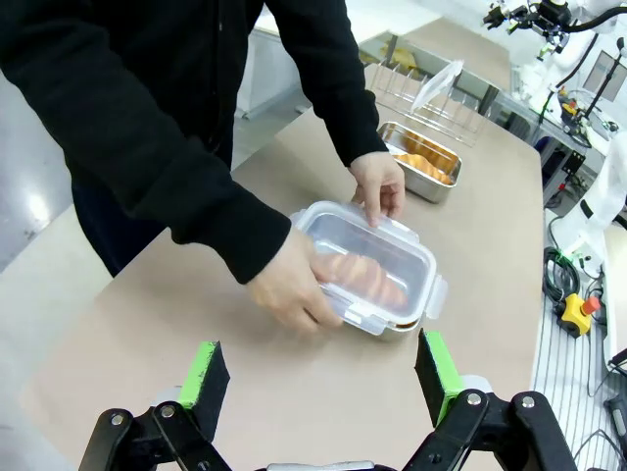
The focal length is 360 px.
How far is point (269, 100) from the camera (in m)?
2.418
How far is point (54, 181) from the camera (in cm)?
161.2
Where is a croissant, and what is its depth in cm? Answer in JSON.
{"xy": [358, 274], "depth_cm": 45.4}
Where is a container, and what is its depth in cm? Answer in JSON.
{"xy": [338, 230], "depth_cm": 49.8}
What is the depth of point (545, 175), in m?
2.056
